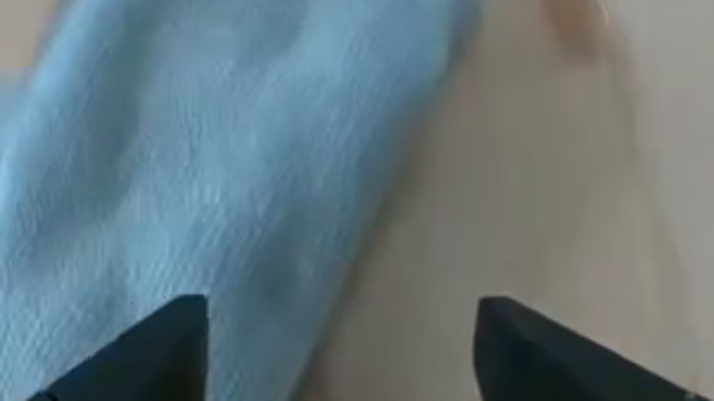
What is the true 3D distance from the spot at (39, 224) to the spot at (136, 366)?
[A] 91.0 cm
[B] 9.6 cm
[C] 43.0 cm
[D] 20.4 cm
B

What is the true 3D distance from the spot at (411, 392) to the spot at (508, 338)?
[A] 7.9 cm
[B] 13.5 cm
A

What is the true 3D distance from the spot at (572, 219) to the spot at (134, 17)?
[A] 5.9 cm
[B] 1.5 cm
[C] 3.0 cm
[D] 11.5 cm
D

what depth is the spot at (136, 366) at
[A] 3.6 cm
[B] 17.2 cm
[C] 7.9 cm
C

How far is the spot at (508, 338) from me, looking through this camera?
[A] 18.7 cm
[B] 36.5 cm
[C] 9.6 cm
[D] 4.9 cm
C

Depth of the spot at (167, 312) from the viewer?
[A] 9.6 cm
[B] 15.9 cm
A

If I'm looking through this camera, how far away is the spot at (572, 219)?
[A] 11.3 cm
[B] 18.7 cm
B

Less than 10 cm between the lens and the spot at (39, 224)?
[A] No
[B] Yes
A

